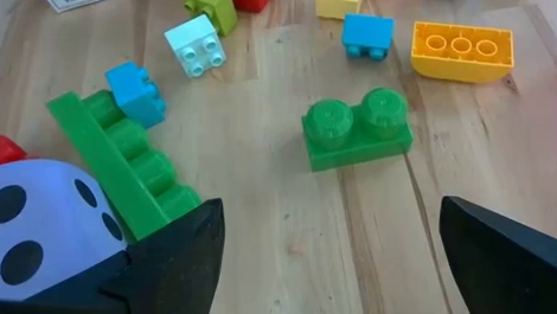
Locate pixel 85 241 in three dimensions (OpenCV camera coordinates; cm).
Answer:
(-8.1, 3.6, 16.9)

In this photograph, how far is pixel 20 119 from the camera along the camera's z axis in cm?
29.6

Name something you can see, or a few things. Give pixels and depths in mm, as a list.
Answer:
- long green brick (123, 162): 228 mm
- green two-stud brick (356, 130): 223 mm

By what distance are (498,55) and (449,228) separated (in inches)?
7.50

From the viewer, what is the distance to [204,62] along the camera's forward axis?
28.4cm

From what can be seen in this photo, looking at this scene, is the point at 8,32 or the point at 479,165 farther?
the point at 8,32

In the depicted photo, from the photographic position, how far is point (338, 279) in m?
0.211

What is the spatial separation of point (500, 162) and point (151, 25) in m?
0.283

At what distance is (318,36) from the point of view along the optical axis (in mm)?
294

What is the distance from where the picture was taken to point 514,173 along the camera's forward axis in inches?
8.75

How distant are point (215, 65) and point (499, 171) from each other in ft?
0.675

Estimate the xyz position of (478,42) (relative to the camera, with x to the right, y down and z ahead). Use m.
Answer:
(0.132, -0.076, 0.245)

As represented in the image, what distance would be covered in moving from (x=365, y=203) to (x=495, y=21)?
177 millimetres

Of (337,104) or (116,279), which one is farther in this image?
(337,104)

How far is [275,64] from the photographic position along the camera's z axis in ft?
0.942

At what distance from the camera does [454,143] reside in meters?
0.237

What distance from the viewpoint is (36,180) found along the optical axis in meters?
0.175

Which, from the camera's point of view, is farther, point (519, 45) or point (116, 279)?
point (519, 45)
